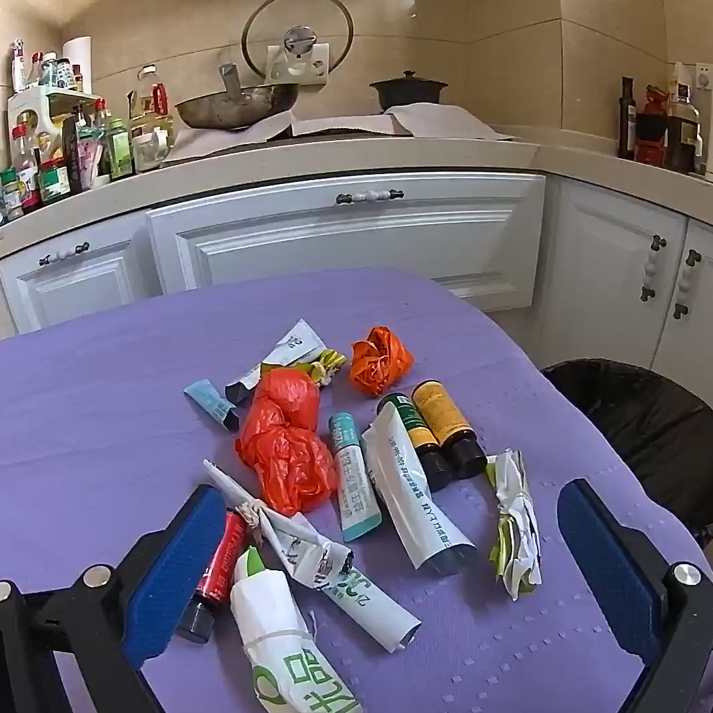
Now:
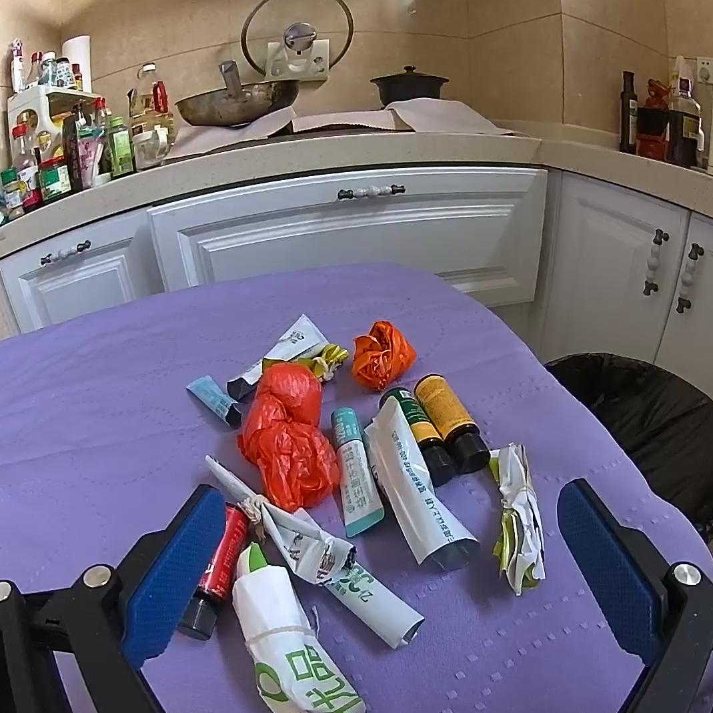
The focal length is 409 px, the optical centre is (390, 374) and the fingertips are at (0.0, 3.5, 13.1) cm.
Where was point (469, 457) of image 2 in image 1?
[466, 462]
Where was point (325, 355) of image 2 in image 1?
[323, 360]
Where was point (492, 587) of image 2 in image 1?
[489, 591]
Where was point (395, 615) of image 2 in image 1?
[392, 619]
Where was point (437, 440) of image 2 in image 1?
[434, 446]
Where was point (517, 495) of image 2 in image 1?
[514, 501]
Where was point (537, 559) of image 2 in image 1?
[533, 565]
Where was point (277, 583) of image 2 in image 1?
[275, 587]
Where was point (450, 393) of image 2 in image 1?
[447, 399]
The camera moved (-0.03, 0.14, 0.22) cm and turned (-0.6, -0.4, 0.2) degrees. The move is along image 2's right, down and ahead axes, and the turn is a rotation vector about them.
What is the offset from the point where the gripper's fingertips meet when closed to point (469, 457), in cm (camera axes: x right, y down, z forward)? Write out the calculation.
Same point in image 1: (466, 462)
Lens distortion: small
Without the rotation = (466, 462) rotated by (0.6, 0.4, -0.2) degrees = (469, 457)
Parallax in x = 469 - 469 = 0 px, too small to triangulate
Estimated depth ≈ 22.3 cm
Right of the camera = (x - centre x) × depth / focal length = (469 - 390) × 22.3 / 409 = 4.3 cm
Down from the camera = (y - centre y) × depth / focal length = (457 - 374) × 22.3 / 409 = 4.5 cm
Offset = (right, down, depth) - fingertips = (4.3, 4.5, 22.3) - (0.0, 3.5, 13.1) = (4.3, 1.0, 9.2) cm
Between the fingers? no
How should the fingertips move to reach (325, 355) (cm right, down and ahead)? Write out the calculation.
Same point in image 1: (323, 360)
Lens distortion: small
Without the rotation = (323, 360) rotated by (0.6, 0.4, -0.2) degrees = (326, 356)
Parallax in x = 326 - 325 = 1 px, too small to triangulate
Estimated depth ≈ 31.4 cm
Right of the camera = (x - centre x) × depth / focal length = (325 - 390) × 31.4 / 409 = -5.0 cm
Down from the camera = (y - centre y) × depth / focal length = (355 - 374) × 31.4 / 409 = -1.5 cm
Offset = (right, down, depth) - fingertips = (-5.0, -1.5, 31.4) - (0.0, 3.5, 13.1) = (-5.0, -5.0, 18.3) cm
Between the fingers? no
